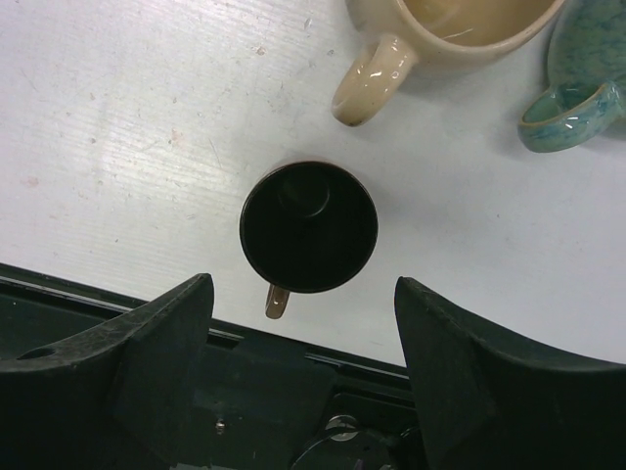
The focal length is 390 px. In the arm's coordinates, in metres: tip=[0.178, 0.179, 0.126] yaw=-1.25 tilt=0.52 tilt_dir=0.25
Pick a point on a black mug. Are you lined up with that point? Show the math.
Black mug: pixel (308, 228)
Spot straight below the gripper: (298, 201)
Error right in the picture ≈ 0.006 m
Error up in the picture ≈ -0.016 m
Picture right, in the arm's axes = (cos(yaw), sin(yaw)) = (cos(-1.25), sin(-1.25)) = (0.315, -0.949)
Picture up, in the arm's axes = (-sin(yaw), cos(yaw)) = (0.949, 0.315)
Move = error right * picture right + error up * picture up = 0.006 * (0.315, -0.949) + (-0.016) * (0.949, 0.315) = (-0.013, -0.011) m
Goal = tip + move = (0.178, 0.179) + (-0.013, -0.011) = (0.165, 0.168) m
Distance to move = sqrt((-0.013)^2 + (-0.011)^2) = 0.017 m
Lined up (within 0.02 m)? 0.017 < 0.02, so yes
